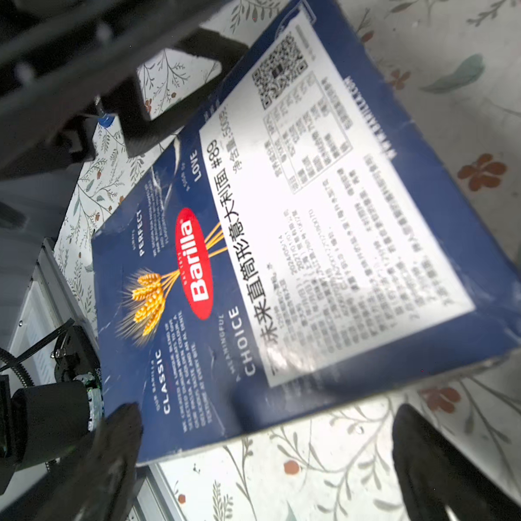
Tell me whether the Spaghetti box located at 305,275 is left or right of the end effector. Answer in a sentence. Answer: Relative to my fingers, the Spaghetti box located at 305,275 is on my right.
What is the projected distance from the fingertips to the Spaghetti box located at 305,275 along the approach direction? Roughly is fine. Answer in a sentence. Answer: In the gripper's forward direction, the gap from the tips to the Spaghetti box located at 305,275 measures 2cm.
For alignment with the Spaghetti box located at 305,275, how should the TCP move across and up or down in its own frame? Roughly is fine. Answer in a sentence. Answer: The in-plane displacement from the gripper axis to the Spaghetti box located at 305,275 amounts to 1cm right and 4cm up.
